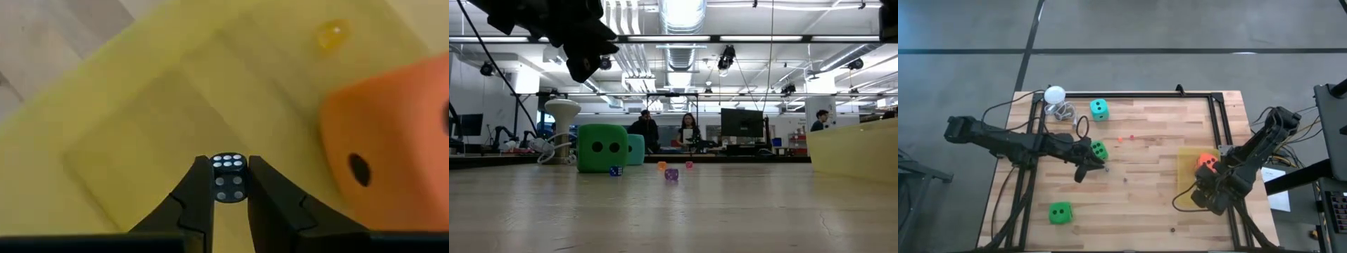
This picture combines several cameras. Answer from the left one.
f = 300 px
What is the range offset of point 90,24 behind the small black die seen at 228,177? Give it in meters. -> ~0.088 meters
Work out how far point 340,20 is from the camera's viewpoint. Give it in meters. -> ~0.197 meters
Could you estimate how far point 378,7 is from the camera? Give it in meters. -> ~0.198 meters
By how much does the camera's distance to point 408,19 exceed its distance to point 403,97? Give it in meters. -> ~0.081 meters
Seen from the camera, which is farther off, point 15,96 or point 296,199? -> point 15,96
If you measured straight from the small black die seen at 228,177 to point 296,199 with a ruler, what would you get? Give it in meters. -> ~0.030 meters
